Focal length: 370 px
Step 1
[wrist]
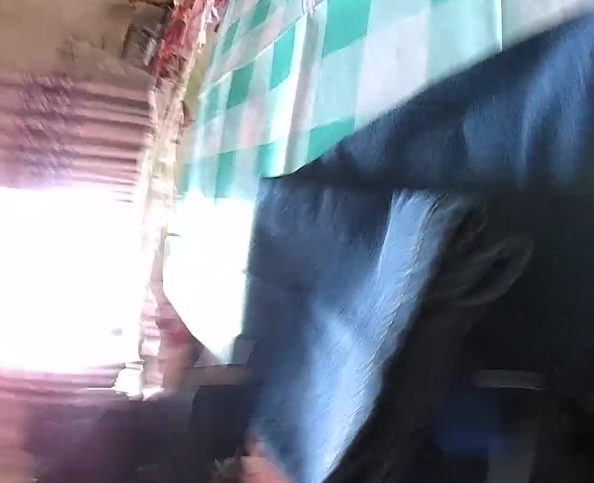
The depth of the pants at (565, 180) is 0.085 m.
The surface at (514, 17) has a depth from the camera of 0.105 m.
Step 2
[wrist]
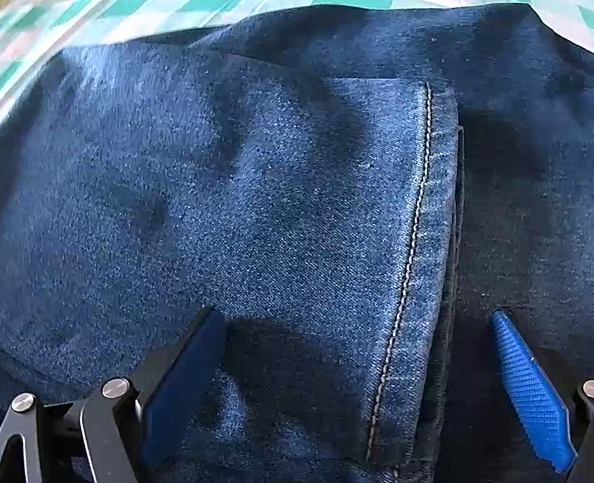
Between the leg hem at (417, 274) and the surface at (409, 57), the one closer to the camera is the leg hem at (417, 274).
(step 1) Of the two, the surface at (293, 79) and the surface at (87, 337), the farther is the surface at (87, 337).
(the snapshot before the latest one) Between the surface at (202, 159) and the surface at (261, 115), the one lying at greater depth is the surface at (202, 159).
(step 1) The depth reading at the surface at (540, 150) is 0.092 m.
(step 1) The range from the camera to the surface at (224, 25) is 0.586 m.
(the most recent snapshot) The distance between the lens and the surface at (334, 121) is 0.147 m.
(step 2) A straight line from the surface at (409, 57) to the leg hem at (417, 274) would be 0.115 m long.
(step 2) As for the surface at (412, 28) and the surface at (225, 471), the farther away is the surface at (412, 28).
